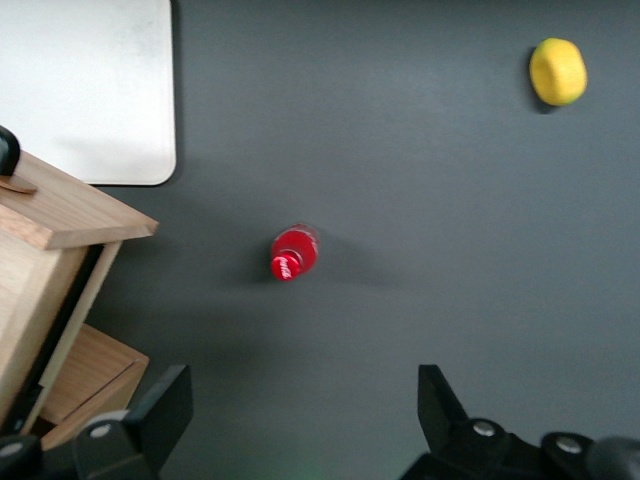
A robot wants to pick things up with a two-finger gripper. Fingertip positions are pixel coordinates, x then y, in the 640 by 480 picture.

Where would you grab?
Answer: [[270, 244], [319, 269]]

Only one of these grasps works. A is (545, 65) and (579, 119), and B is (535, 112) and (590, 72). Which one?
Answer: B

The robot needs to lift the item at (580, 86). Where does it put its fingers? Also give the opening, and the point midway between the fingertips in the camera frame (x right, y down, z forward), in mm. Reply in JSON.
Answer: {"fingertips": [[555, 109], [558, 35]], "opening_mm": 87, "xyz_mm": [292, -210, 479]}

